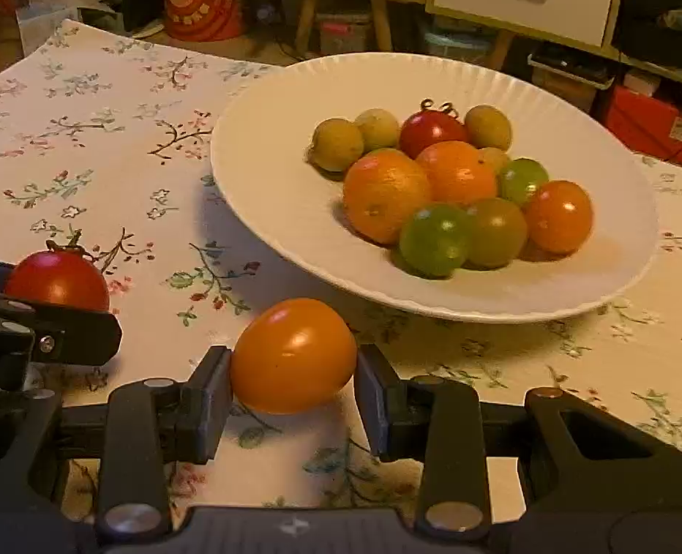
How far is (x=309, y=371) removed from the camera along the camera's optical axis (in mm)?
132

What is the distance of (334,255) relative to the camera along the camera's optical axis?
0.196 meters

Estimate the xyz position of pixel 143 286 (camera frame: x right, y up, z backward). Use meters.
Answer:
(-0.083, -0.005, -0.219)

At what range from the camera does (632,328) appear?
215 millimetres

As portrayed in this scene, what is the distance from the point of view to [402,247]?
19.9cm

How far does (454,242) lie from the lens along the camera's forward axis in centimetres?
19.1

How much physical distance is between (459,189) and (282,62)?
42.81 inches

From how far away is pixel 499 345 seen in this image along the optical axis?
0.203 meters

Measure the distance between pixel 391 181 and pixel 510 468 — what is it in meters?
0.113

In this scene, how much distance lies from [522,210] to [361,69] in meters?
0.137

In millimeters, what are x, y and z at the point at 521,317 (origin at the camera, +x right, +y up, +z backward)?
(57, -13, -165)

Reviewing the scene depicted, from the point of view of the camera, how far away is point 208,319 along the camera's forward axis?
0.210 metres

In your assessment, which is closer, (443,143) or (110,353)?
(110,353)

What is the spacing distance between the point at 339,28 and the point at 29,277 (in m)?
1.148

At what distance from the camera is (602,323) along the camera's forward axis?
8.57 inches

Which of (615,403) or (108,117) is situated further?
(108,117)

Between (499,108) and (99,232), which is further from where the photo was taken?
(499,108)

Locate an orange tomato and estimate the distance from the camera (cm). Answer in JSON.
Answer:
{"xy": [295, 355], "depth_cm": 13.1}
